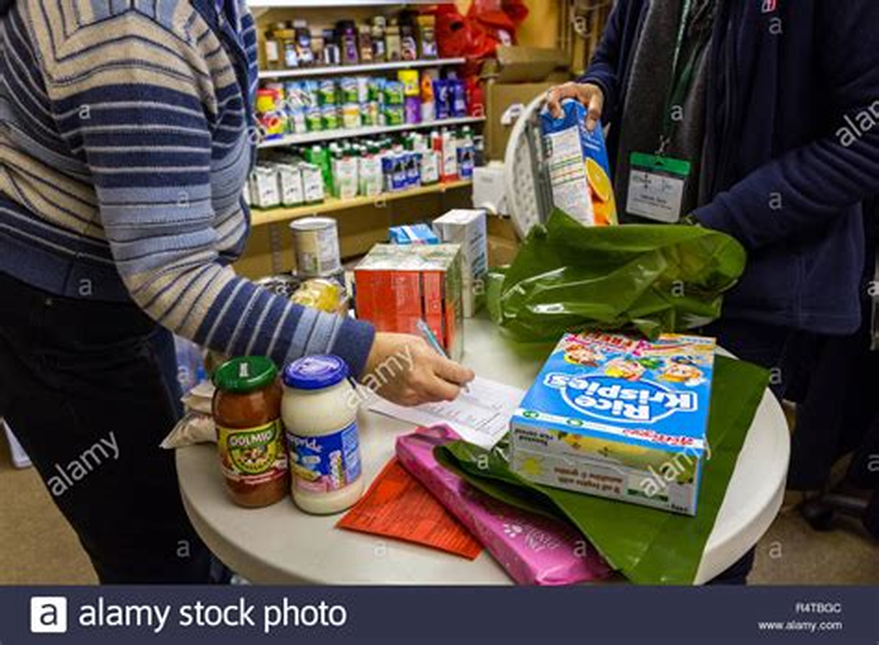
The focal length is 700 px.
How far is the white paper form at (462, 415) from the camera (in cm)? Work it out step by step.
Edges: (366, 393), (502, 437)
Actual span ≈ 19.5 cm
Span in pixels = √((502 − 366)² + (437 − 393)²) = 143 px
Depth = focal length × actual span / span in pixels = 700 × 19.5 / 143 = 95.5 cm
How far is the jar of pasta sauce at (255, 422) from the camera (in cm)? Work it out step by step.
Edges: (242, 357), (256, 507)
Actual span ≈ 16.2 cm
Span in pixels = √((256 − 242)² + (507 − 357)²) = 151 px
Depth = focal length × actual span / span in pixels = 700 × 16.2 / 151 = 75.1 cm
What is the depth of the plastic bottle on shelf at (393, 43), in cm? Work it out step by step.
Edges: (391, 20), (394, 61)
Actual span ≈ 21.7 cm
Span in pixels = √((394 − 391)² + (61 − 20)²) = 41 px
Depth = focal length × actual span / span in pixels = 700 × 21.7 / 41 = 370.5 cm
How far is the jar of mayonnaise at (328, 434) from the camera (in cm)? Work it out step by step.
Edges: (318, 355), (326, 515)
Actual span ≈ 17.0 cm
Span in pixels = √((326 − 318)² + (515 − 355)²) = 160 px
Depth = focal length × actual span / span in pixels = 700 × 17.0 / 160 = 74.4 cm
